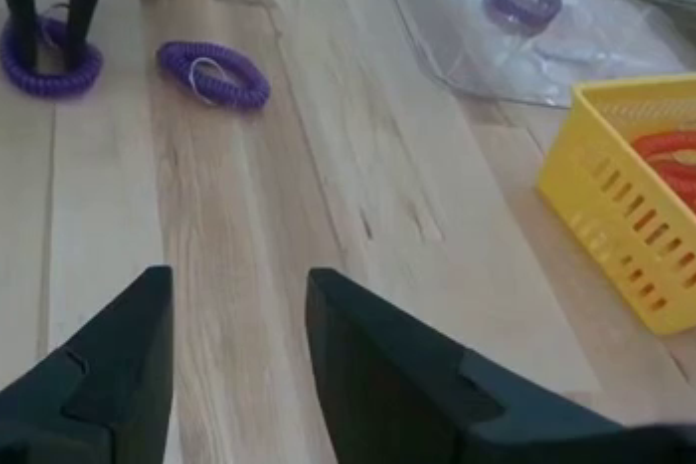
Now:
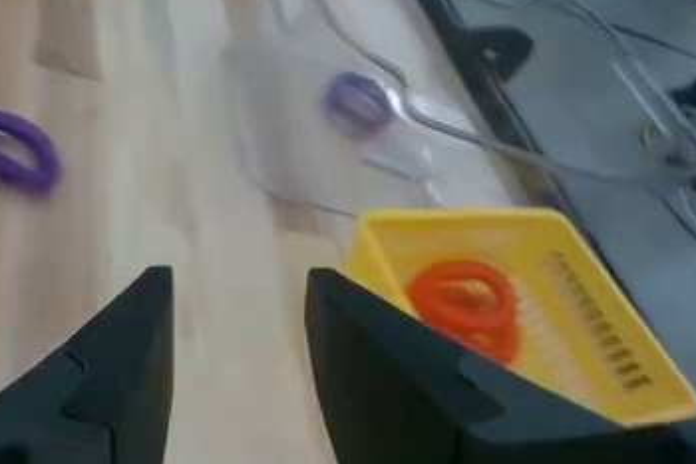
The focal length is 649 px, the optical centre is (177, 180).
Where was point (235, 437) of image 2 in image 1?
[483, 306]
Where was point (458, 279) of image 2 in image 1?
[671, 149]
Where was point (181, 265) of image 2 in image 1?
[395, 164]
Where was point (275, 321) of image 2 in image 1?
[493, 204]
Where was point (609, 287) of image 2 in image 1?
out of view
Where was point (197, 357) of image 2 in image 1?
[431, 240]
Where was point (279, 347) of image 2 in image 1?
[503, 227]
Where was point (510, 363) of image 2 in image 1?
out of view
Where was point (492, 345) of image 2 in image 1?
out of view
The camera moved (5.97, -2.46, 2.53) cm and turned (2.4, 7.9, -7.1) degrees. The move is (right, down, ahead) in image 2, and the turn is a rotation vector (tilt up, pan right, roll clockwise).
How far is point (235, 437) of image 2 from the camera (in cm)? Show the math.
Match in image 1: (483, 306)
Lens distortion: small
Corrected for the turn = (483, 306) rotated by (-2.4, -7.9, 7.1) degrees = (364, 357)
Disparity in x = 364 − 235 = 129 px
Pixels from centre = 364 − 177 = 187 px
Depth = (focal length × move right − pixels from centre × move ahead) ÷ disparity = (649 × 5.97 − 187 × 2.53) ÷ 129 = (3874.53 − 473.11) ÷ 129 = 3401.42 ÷ 129 = 26.4 cm
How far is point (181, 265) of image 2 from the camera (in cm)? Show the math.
Match in image 1: (395, 164)
Lens distortion: small
Corrected for the turn = (395, 164) rotated by (-2.4, -7.9, 7.1) degrees = (298, 212)
Disparity in x = 298 − 181 = 117 px
Pixels from centre = 298 − 177 = 121 px
Depth = (focal length × move right − pixels from centre × move ahead) ÷ disparity = (649 × 5.97 − 121 × 2.53) ÷ 117 = (3874.53 − 306.13) ÷ 117 = 3568.4 ÷ 117 = 30.5 cm
